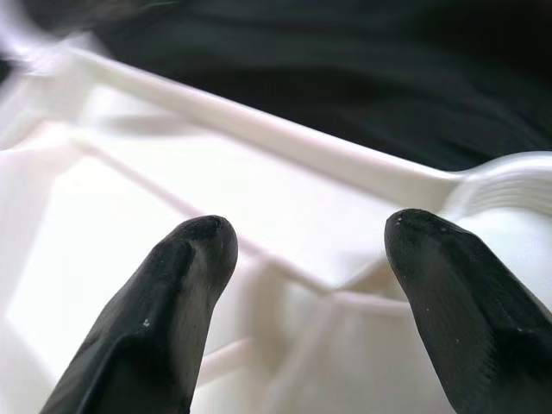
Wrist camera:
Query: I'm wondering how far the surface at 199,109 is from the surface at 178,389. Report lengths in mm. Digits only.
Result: 143
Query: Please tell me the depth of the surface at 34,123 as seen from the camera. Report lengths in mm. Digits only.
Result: 201
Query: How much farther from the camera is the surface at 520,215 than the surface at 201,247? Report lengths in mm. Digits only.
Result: 36
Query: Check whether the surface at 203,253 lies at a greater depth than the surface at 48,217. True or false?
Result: false
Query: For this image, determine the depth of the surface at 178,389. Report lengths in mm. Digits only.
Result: 64
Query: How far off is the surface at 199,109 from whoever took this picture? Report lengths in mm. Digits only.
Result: 178
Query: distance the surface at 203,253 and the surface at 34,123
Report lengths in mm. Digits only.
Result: 185
